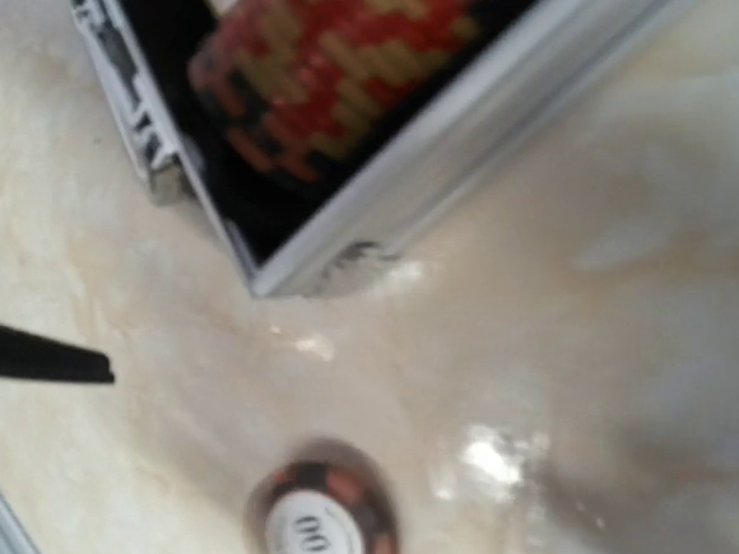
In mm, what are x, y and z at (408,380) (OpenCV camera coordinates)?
(9, 23, 142)

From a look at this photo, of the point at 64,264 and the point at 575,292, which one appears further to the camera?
the point at 64,264

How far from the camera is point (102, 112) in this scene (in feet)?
0.698

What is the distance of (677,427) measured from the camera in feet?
0.360

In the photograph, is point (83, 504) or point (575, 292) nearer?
point (575, 292)

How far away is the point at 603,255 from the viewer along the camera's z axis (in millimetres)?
118

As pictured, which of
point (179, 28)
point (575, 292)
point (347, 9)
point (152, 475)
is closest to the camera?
point (347, 9)

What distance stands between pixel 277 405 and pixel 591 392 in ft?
0.265

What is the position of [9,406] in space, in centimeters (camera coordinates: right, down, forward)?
(-15.6, 5.7, 25.6)

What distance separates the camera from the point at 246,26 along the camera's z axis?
4.24 inches

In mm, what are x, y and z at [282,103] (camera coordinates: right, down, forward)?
(-15, -30, 109)

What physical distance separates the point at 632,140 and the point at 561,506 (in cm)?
7.1

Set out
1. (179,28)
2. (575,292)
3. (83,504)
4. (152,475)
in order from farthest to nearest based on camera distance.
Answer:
(83,504), (152,475), (179,28), (575,292)

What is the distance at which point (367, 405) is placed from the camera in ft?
0.487

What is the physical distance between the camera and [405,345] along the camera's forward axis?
0.143 meters

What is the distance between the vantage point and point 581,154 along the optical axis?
0.120 meters

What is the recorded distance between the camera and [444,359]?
137 mm

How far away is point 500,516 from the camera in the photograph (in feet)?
0.425

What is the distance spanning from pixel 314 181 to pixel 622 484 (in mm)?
82

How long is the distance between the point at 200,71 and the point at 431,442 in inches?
3.53

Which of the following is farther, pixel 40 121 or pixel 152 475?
pixel 40 121

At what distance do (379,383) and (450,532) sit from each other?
0.037m

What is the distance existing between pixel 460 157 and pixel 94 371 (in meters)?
0.080
